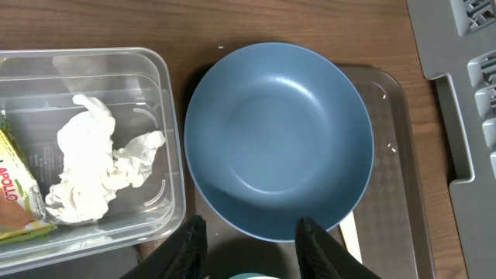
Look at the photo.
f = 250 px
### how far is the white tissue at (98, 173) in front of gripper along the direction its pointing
10 cm

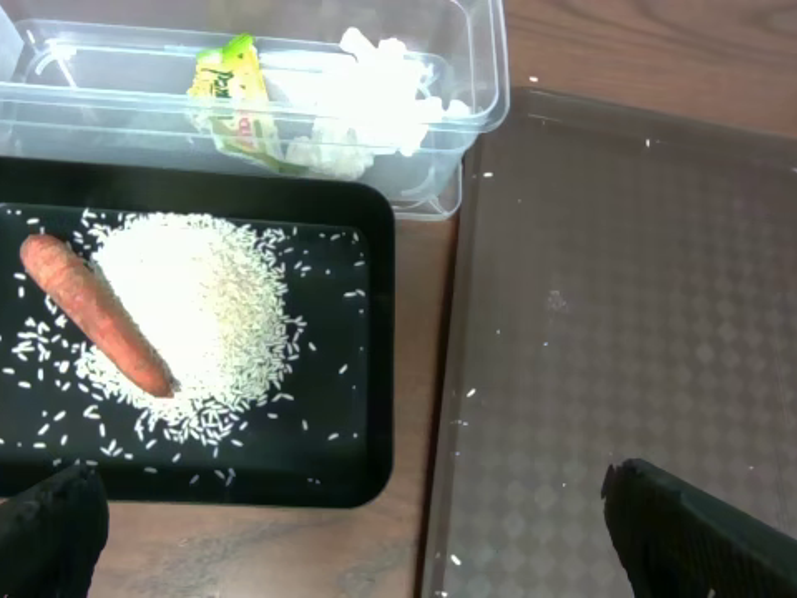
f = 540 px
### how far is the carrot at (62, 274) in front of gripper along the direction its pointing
21 cm

